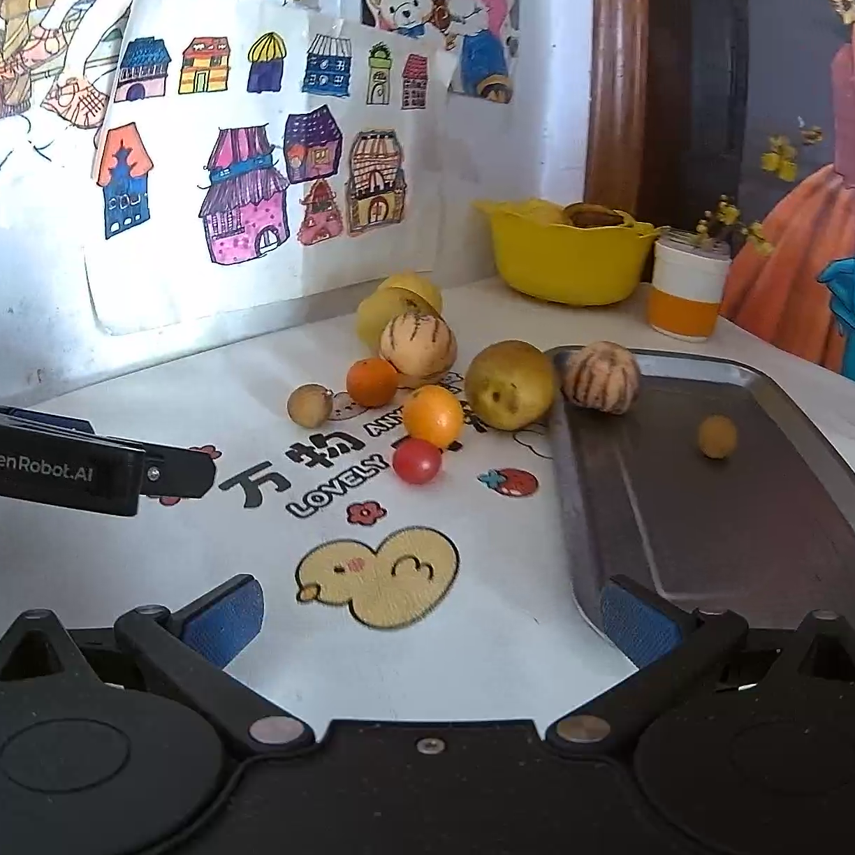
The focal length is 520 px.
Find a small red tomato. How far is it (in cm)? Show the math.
Pixel: (417, 459)
Edges: (394, 451), (438, 473)
Apparent span = √((438 - 394)² + (473 - 451)²) = 49 px
Actual span ≈ 2.3 cm
Distance = focal length × actual span / apparent span = 520 × 2.3 / 49 = 24.4 cm
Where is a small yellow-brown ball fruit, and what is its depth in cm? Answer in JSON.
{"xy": [717, 435], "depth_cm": 27.4}
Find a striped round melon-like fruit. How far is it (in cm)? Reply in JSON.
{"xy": [601, 378], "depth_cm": 30.5}
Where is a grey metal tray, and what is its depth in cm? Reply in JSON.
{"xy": [768, 531], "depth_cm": 22.7}
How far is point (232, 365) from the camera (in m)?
0.36
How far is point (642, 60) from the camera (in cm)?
46.1
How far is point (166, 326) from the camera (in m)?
0.34
